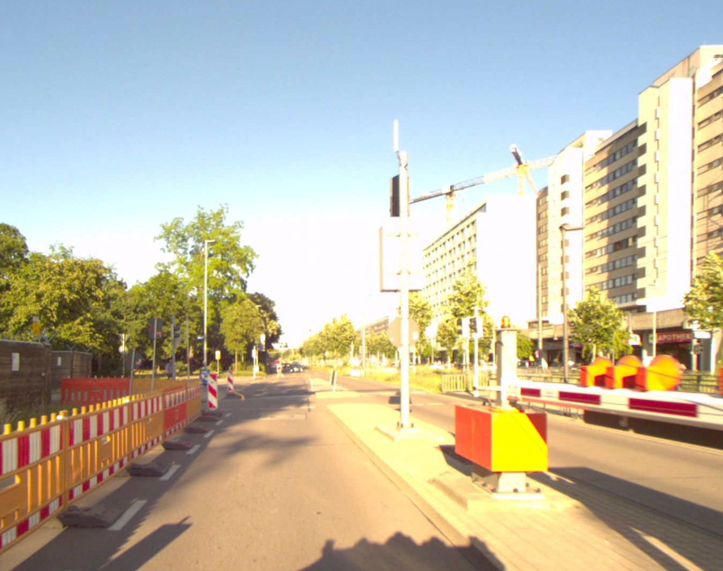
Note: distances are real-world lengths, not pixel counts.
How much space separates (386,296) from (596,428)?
19.6 ft

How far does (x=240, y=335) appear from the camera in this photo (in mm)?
54220

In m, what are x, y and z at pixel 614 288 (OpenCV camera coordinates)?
(37.74, 1.15, 84.90)

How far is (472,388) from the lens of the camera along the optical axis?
74.5ft

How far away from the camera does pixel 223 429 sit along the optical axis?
451 inches

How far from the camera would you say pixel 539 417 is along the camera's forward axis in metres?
4.13

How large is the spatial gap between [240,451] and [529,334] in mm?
77571

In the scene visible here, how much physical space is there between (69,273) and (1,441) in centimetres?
2194

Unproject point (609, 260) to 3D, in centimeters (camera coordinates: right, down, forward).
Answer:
(3752, -301, 8671)

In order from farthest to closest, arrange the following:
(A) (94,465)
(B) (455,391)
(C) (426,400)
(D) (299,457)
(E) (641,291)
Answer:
(E) (641,291)
(B) (455,391)
(C) (426,400)
(D) (299,457)
(A) (94,465)

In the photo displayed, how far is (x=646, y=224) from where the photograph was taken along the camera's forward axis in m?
76.0

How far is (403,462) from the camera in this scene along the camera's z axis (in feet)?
23.0

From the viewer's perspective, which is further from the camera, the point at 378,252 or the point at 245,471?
the point at 378,252

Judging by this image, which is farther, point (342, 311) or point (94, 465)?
point (342, 311)

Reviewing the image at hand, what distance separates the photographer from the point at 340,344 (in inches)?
2388

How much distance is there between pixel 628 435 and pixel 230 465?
6.01m

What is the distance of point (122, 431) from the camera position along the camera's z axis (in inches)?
239

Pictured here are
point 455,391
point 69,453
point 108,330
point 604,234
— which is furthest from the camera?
point 604,234

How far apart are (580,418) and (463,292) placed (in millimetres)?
22419

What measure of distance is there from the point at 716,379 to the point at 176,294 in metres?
44.3

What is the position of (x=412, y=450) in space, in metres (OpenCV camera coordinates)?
(0.81, 2.68, 7.92)

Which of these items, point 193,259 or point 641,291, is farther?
point 641,291

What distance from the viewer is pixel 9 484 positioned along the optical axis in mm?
3152
